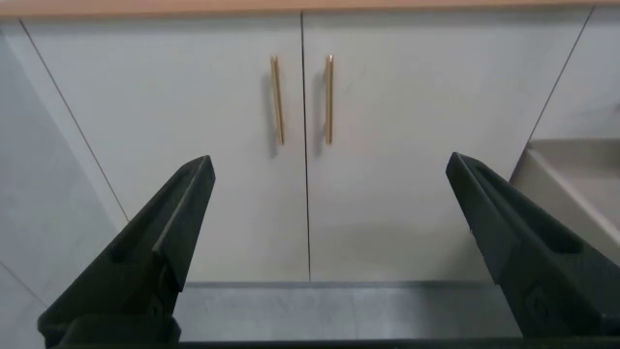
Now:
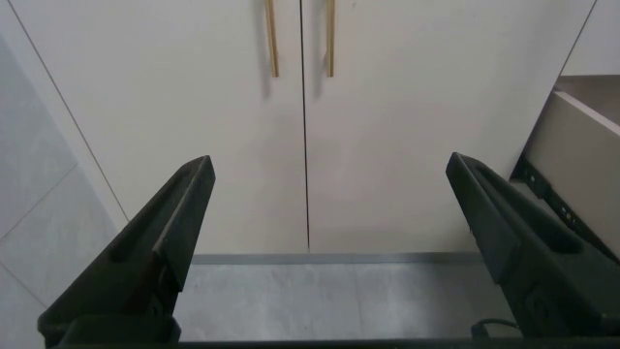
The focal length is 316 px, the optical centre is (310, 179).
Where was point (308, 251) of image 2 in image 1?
[309, 279]
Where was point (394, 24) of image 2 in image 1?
[385, 100]
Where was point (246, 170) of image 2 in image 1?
[254, 213]
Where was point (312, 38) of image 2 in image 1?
[313, 110]
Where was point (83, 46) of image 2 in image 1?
[112, 116]
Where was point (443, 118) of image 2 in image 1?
[429, 172]
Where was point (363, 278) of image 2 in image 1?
[360, 302]
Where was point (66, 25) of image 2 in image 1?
[98, 101]
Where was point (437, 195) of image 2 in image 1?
[426, 233]
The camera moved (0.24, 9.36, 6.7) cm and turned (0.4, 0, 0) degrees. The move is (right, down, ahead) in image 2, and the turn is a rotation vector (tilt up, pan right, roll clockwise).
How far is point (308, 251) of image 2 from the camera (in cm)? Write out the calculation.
Match in image 1: (309, 279)
Lens distortion: small
With the camera's turn undone = (309, 279) rotated by (-0.4, 0, 0) degrees = (309, 281)
Parallax in y = 281 - 251 = 30 px
Pixels from centre = 281 - 179 = 102 px
Depth = (focal length · move down - pixels from centre · move ahead) / parallax = (316 · 9.36 - 102 · 6.7) / 30 = (2957.76 - 683.4) / 30 = 2274.36 / 30 = 75.8 cm
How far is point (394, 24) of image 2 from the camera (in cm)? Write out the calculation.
Match in image 1: (385, 100)
Lens distortion: small
With the camera's turn undone = (385, 100) rotated by (-0.4, 0, 0) degrees = (385, 102)
Parallax in y = 102 - 24 = 78 px
Pixels from centre = 102 - 179 = -77 px
Depth = (focal length · move down - pixels from centre · move ahead) / parallax = (316 · 9.36 - (-77) · 6.7) / 78 = (2957.76 - (-515.9)) / 78 = 3473.66 / 78 = 44.5 cm
